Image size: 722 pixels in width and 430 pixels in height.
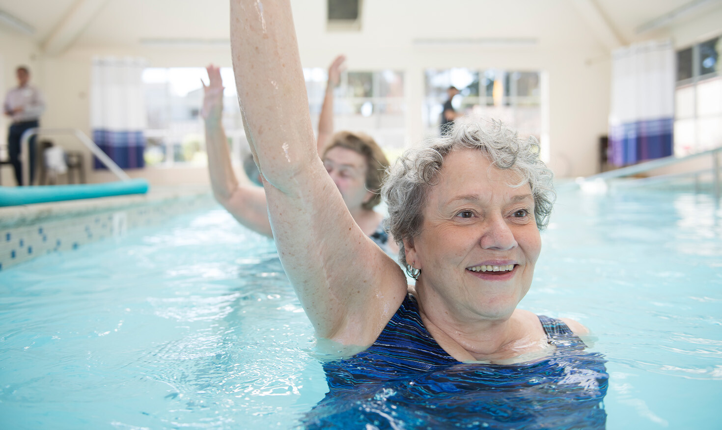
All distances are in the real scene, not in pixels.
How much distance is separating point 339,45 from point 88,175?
6.61 meters

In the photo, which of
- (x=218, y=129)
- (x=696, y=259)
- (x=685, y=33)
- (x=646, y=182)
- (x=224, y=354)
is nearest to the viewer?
(x=224, y=354)

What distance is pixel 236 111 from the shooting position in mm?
12703

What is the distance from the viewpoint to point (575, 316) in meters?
2.23

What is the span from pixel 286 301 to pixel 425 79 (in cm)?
1151

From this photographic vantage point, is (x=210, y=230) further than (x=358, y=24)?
No

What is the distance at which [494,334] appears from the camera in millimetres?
1386

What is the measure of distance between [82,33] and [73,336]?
39.4ft

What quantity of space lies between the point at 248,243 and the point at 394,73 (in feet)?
31.9

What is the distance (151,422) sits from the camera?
1203 millimetres

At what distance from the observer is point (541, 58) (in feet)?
42.0

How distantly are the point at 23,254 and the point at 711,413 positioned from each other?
353 cm

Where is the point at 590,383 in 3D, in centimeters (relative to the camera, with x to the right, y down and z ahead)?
(55, 41, 125)

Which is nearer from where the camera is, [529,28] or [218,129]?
[218,129]

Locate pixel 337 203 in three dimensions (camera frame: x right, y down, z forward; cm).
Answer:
(-5, -2, 116)

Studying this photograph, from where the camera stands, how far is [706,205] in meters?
6.04

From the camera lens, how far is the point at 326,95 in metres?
3.22

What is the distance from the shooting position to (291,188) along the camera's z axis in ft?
3.48

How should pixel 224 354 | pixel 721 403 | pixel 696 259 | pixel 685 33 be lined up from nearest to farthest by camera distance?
pixel 721 403, pixel 224 354, pixel 696 259, pixel 685 33

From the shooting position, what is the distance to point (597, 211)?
21.2 feet

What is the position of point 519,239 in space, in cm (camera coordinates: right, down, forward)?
(38, 6, 122)

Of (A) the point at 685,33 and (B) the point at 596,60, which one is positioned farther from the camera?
(B) the point at 596,60

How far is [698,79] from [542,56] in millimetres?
3484
